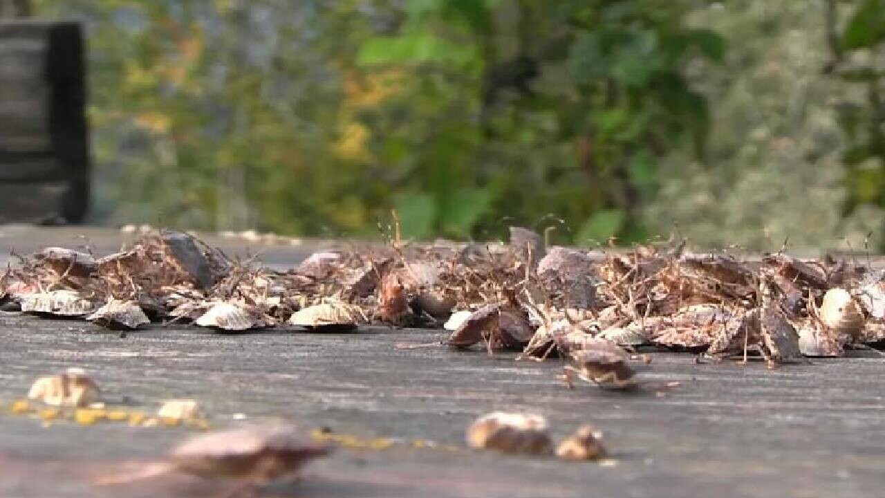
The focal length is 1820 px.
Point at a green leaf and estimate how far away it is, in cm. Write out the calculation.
Pixel: (413, 50)
Endpoints: (359, 50), (476, 52)
Apparent span = √((476 − 359)² + (52 − 50)²) = 117 px
Real span ≈ 8.0 cm
Distance = focal length × real span ÷ apparent span = 1820 × 8.0 ÷ 117 = 124.4 cm
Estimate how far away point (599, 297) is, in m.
0.731
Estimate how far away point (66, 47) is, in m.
1.084
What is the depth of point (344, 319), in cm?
71.2
